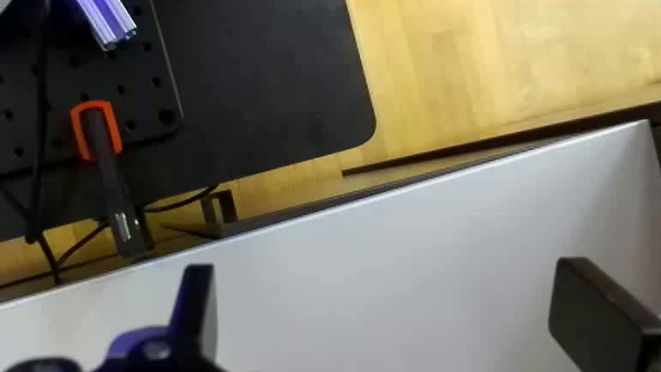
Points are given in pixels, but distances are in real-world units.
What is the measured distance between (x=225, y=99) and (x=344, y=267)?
0.154 meters

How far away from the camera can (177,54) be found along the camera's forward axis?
447 mm

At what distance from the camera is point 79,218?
0.422m

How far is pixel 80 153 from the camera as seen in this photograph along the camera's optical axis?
1.365 feet

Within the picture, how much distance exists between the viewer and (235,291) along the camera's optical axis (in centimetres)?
44.6

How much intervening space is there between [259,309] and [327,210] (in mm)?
89

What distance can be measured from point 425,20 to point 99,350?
1259mm

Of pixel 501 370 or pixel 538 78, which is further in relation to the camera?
pixel 538 78

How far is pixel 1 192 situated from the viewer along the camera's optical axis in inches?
15.92

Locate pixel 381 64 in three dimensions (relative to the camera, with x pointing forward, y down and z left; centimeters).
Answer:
(147.1, -27.7, -11.4)

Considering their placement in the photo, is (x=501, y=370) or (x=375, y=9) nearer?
(x=501, y=370)

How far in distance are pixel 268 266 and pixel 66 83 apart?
191 mm

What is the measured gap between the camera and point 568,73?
162.2 centimetres

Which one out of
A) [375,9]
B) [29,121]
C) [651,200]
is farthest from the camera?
[375,9]

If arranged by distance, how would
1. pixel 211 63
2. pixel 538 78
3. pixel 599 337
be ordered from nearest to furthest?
pixel 599 337
pixel 211 63
pixel 538 78

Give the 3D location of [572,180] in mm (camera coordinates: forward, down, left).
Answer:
(538, -4, -196)

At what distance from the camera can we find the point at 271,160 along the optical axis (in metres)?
0.468

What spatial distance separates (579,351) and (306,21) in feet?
1.227

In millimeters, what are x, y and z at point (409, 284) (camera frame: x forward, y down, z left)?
(490, 76, -60)

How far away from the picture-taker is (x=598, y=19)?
1.654 meters

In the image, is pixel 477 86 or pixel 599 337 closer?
pixel 599 337

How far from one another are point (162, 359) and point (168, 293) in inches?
13.34

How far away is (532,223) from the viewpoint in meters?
0.525
